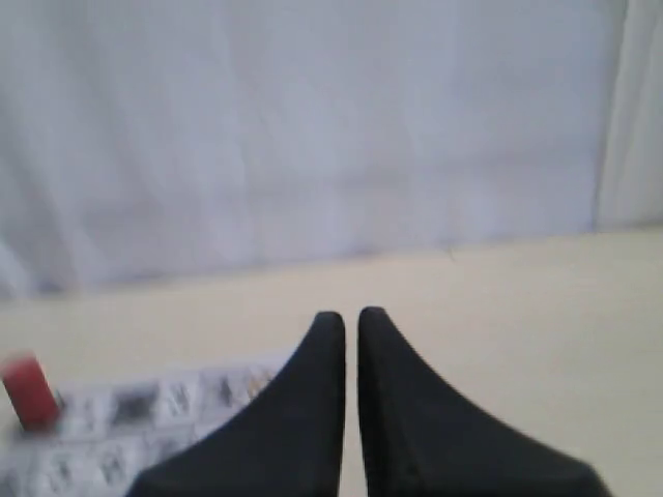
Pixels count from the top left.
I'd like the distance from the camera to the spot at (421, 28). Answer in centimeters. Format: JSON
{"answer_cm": 59.6}
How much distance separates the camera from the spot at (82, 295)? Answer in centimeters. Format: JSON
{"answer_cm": 74.6}
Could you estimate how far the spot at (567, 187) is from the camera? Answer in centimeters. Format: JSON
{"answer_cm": 67.3}
